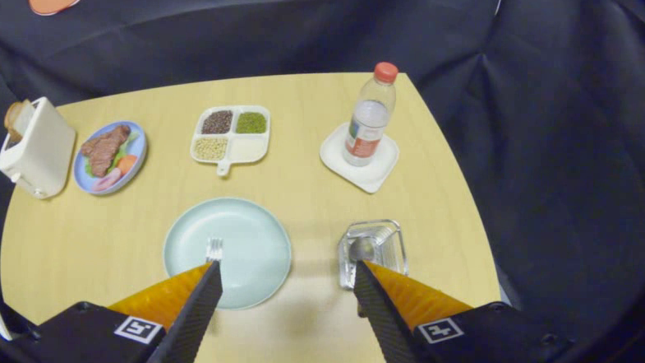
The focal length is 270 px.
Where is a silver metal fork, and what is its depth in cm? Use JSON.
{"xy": [214, 249], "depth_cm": 36.1}
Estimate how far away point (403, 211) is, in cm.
41.8
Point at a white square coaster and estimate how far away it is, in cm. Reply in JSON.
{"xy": [360, 161], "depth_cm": 46.6}
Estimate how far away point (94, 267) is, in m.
0.312
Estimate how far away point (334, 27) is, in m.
0.673
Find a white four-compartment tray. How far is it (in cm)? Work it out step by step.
Position in the image: (231, 137)
Opposite edges: (191, 140), (269, 140)
Apparent size = 269 − 191 = 78 px
Actual size ≈ 15.5 cm
Depth = focal length × actual size / apparent size = 270 × 15.5 / 78 = 53.7 cm
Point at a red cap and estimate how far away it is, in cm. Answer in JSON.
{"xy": [386, 72], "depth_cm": 31.7}
